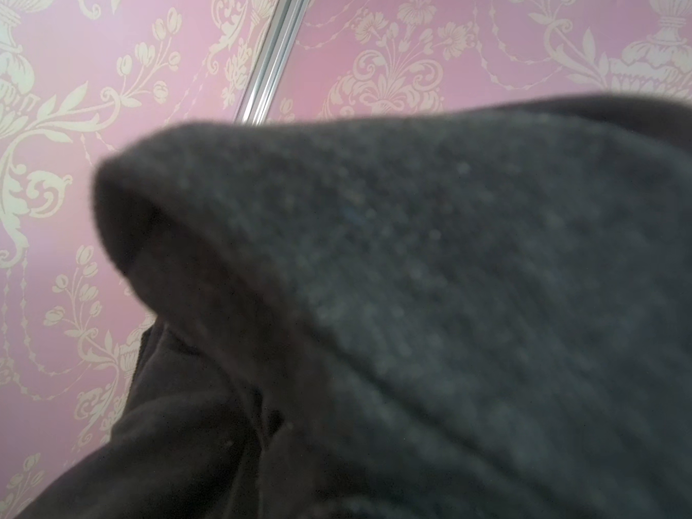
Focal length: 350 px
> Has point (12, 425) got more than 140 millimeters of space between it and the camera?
Yes.
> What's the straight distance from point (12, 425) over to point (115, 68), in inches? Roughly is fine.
Around 16 inches, point to point.
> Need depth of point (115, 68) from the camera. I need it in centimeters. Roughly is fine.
Close to 32 centimeters.
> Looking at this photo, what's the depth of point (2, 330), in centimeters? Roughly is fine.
That's 31 centimeters.
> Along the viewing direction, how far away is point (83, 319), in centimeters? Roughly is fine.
The depth is 40 centimeters.
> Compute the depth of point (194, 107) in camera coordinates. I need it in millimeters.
I'd say 439 millimeters.
